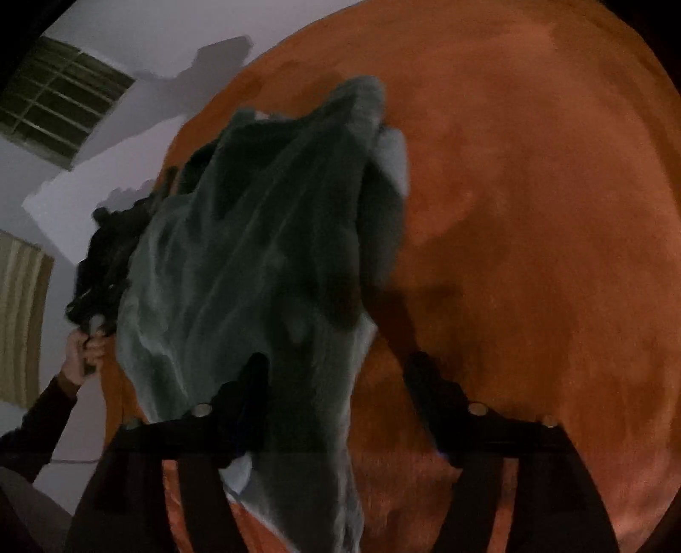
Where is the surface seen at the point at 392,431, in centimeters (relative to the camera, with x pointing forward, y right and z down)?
(11.3, 2.6, 7.1)

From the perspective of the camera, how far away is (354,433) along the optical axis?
4.72 inches

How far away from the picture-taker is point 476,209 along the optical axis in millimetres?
122

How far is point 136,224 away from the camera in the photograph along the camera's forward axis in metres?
0.567

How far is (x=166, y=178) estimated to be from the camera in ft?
1.962

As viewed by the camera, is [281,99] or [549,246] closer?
[549,246]

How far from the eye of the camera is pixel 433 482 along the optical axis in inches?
3.75

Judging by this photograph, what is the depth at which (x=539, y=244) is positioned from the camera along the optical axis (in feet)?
0.318

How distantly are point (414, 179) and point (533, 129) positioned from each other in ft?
0.294

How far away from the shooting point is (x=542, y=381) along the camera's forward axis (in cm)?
8.3

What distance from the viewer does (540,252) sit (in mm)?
96

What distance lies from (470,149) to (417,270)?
0.284 feet

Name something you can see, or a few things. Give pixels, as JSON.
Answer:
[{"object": "pale wall", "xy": [141, 43]}, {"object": "barred window", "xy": [64, 111]}, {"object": "garment", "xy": [256, 238]}]

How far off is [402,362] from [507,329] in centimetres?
5.3

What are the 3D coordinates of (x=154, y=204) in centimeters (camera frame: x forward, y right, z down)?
(56.7, -50.9, -22.9)

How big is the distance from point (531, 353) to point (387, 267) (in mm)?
86

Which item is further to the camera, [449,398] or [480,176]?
[480,176]

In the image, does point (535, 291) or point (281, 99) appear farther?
point (281, 99)
